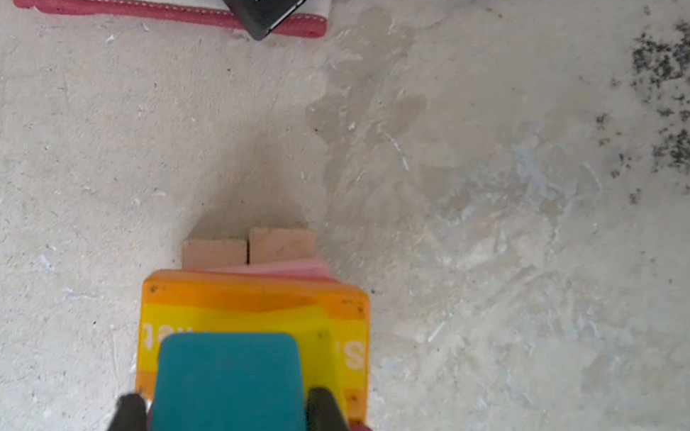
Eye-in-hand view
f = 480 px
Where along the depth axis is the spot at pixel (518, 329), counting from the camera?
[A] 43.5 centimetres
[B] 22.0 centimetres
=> [B]
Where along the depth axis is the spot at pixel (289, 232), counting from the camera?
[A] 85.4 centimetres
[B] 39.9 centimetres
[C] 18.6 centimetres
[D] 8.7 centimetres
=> [C]
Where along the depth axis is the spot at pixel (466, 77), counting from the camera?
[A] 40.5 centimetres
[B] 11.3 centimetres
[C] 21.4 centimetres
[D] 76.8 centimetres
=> [C]
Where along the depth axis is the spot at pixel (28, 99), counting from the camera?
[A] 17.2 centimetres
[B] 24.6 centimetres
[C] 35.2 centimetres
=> [A]
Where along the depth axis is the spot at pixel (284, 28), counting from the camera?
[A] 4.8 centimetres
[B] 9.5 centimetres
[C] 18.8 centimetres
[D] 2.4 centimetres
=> [C]
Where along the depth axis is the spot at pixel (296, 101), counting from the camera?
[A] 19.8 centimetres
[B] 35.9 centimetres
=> [A]
